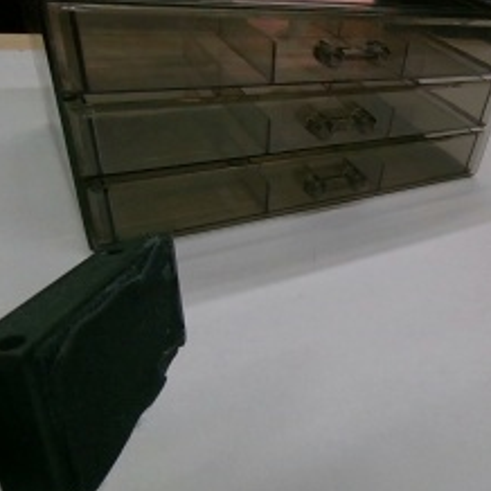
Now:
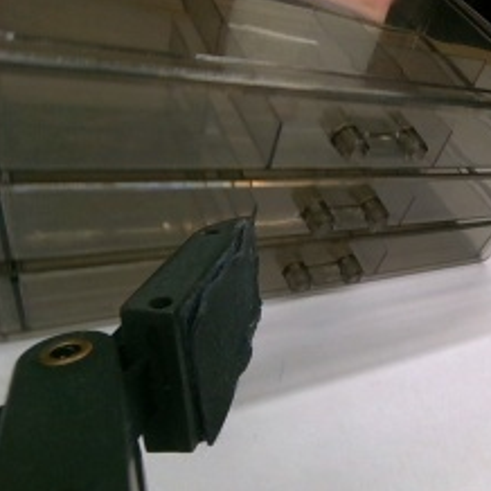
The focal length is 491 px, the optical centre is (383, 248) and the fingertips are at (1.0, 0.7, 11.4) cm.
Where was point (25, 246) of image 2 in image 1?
[111, 162]
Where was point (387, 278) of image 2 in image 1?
[391, 193]
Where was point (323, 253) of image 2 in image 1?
[331, 167]
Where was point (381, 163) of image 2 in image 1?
[359, 75]
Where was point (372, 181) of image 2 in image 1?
[357, 95]
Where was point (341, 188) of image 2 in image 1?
[332, 101]
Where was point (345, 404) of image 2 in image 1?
[368, 276]
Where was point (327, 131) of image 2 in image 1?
[312, 49]
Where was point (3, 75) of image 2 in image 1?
[89, 17]
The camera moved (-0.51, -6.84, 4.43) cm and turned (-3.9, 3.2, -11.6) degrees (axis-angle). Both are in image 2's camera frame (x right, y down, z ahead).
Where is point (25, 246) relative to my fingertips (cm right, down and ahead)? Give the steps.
In image 1: (111, 162)
Lens distortion: small
With the camera's turn undone = (111, 162) rotated by (3.9, -3.2, 11.6) degrees = (96, 65)
Parallax in y = 65 - 246 = -181 px
Pixels from centre = 65 - 248 = -183 px
Depth = (focal length * move down - pixels from centre * move ahead) / parallax = (491 * (-6.84) - (-183) * 4.43) / (-181) = (-3358.44 - (-810.69)) / (-181) = -2547.75 / (-181) = 14.1 cm
Right of the camera = (x - centre x) * depth / focal length = (25 - 383) * 14.1 / 491 = -10.3 cm
Down from the camera = (y - centre y) * depth / focal length = (246 - 248) * 14.1 / 491 = -0.1 cm
From the fingertips = (right, down, depth) - fingertips = (-10.3, -0.1, 14.1) - (1.0, 0.7, 11.4) = (-11.3, -0.8, 2.7) cm
If I closed now, would that point be between the fingertips? no
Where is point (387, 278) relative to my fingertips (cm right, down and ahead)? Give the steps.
In image 1: (391, 193)
Lens distortion: small
With the camera's turn undone = (391, 193) rotated by (3.9, -3.2, 11.6) degrees = (378, 159)
Parallax in y = 159 - 278 = -119 px
Pixels from centre = 159 - 248 = -89 px
Depth = (focal length * move down - pixels from centre * move ahead) / parallax = (491 * (-6.84) - (-89) * 4.43) / (-119) = (-3358.44 - (-394.27)) / (-119) = -2964.17 / (-119) = 24.9 cm
Right of the camera = (x - centre x) * depth / focal length = (387 - 383) * 24.9 / 491 = 0.2 cm
Down from the camera = (y - centre y) * depth / focal length = (278 - 248) * 24.9 / 491 = 1.5 cm
From the fingertips = (right, down, depth) - fingertips = (0.2, 1.5, 24.9) - (1.0, 0.7, 11.4) = (-0.8, 0.8, 13.5) cm
If I closed now, would that point be between the fingertips? no
